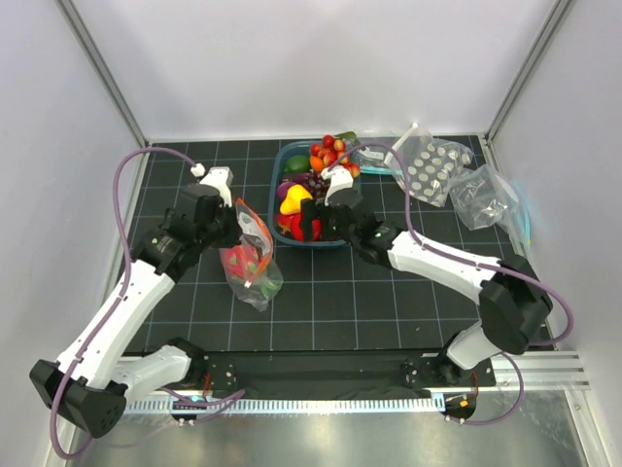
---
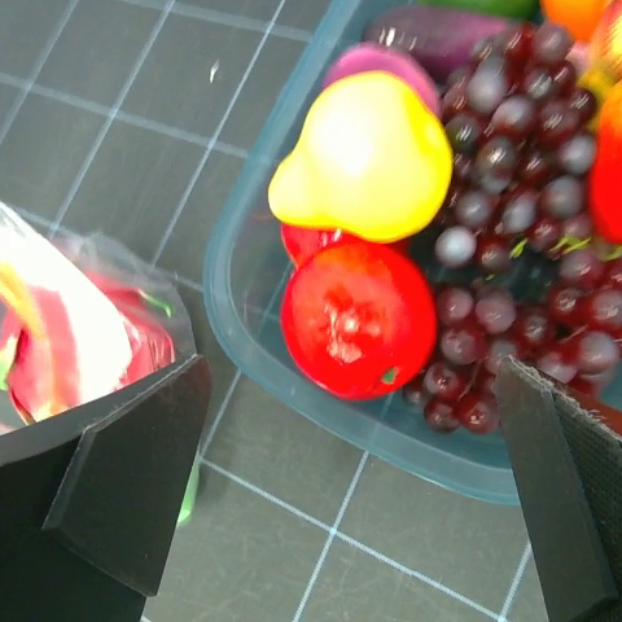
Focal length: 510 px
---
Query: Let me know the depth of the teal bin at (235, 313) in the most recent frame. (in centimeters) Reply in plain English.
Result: 28.1 centimeters, roughly.
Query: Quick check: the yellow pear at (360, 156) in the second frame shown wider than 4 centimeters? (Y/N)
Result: Y
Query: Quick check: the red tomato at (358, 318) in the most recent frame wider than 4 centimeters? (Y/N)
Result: Y
